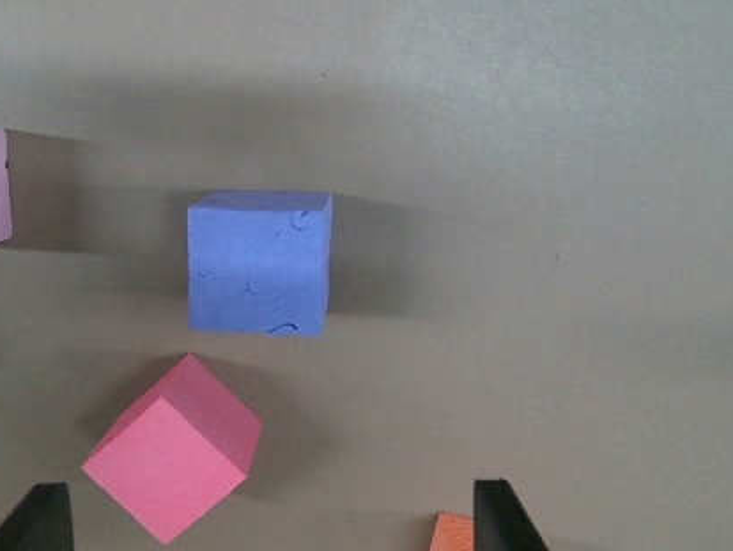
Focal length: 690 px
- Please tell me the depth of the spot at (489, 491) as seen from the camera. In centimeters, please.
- 14.6 cm
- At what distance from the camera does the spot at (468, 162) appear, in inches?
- 14.0 in
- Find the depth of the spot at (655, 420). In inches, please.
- 15.5 in
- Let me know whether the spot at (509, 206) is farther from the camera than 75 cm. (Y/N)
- N
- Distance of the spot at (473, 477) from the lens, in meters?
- 0.403 m
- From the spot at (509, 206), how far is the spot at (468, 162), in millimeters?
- 32 mm
